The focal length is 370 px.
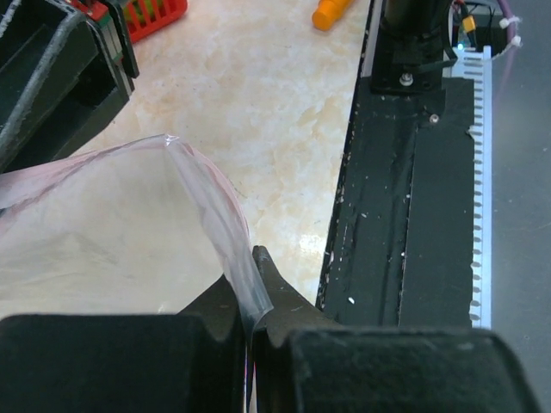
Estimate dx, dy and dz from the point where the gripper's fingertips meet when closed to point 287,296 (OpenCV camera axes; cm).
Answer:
(1.2, 0.4, -5.3)

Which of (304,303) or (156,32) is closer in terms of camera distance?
(304,303)

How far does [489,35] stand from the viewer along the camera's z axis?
42.1cm

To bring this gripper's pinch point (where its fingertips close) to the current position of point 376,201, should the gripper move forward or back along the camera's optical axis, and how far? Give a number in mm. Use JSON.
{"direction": "forward", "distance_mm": 200}

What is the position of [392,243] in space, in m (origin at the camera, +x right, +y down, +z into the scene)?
(0.101, 0.032, 0.331)

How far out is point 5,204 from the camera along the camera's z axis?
0.144 m

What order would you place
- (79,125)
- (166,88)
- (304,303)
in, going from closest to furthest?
(304,303) < (79,125) < (166,88)

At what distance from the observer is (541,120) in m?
0.367

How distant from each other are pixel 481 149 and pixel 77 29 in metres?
0.351

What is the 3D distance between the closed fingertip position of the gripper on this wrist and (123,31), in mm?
115

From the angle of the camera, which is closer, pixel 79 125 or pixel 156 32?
pixel 79 125

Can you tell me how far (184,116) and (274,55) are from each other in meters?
0.130

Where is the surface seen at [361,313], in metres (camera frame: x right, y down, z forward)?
(0.069, 0.088, 0.308)

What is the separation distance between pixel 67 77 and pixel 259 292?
11.6 centimetres

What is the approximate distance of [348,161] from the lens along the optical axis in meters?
0.372

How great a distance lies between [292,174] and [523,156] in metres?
0.213

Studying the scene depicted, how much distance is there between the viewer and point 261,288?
10.0cm

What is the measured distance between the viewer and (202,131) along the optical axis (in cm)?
40.5

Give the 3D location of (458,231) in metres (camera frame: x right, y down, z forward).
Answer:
(0.156, 0.022, 0.328)

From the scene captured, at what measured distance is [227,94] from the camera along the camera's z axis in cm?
42.4

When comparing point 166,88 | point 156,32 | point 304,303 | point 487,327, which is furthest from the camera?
point 156,32

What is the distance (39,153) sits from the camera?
157 mm

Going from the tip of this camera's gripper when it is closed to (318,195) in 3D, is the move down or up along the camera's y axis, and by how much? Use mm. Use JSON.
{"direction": "up", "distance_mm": 30}

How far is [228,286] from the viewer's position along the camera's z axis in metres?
0.101

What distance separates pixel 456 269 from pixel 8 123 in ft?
1.047

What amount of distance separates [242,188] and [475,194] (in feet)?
0.700

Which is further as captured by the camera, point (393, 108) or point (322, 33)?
point (322, 33)
